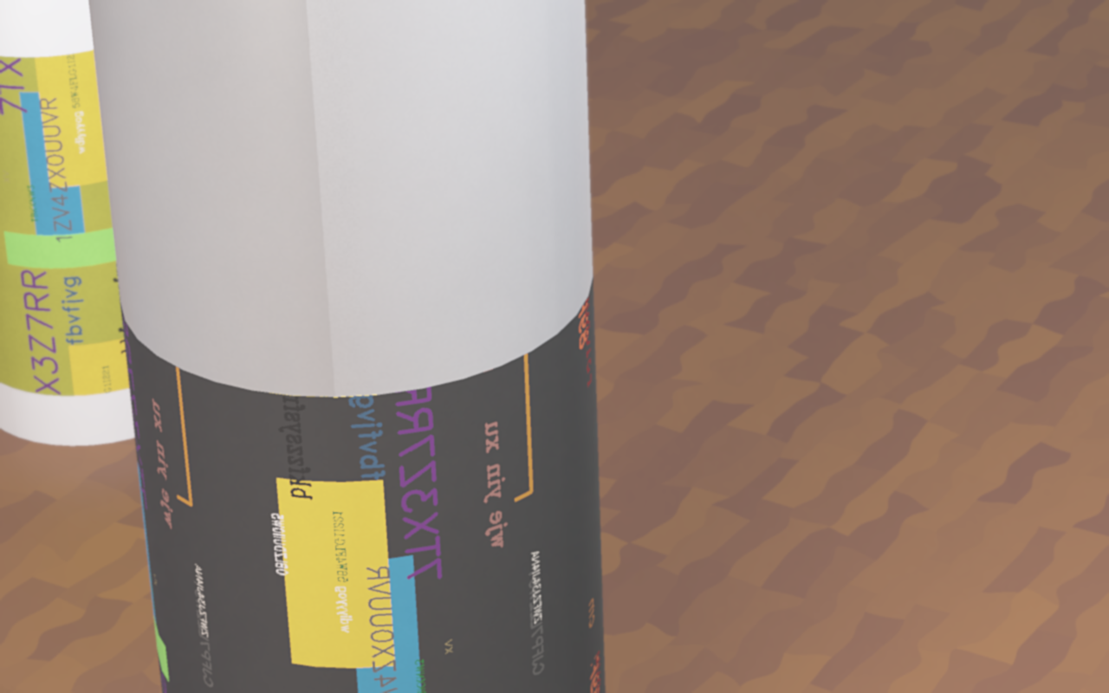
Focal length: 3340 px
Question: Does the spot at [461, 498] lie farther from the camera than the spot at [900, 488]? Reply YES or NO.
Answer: NO

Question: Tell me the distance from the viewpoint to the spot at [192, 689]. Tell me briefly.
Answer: Looks like 25.0 inches.

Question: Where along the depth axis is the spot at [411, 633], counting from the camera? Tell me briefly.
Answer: Around 24.0 inches.

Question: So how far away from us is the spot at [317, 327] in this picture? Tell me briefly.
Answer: I'd estimate 22.8 inches.

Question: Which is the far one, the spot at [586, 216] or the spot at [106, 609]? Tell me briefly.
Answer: The spot at [106, 609] is further.

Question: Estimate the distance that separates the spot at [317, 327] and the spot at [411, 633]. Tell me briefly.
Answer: The distance is about 2.6 inches.

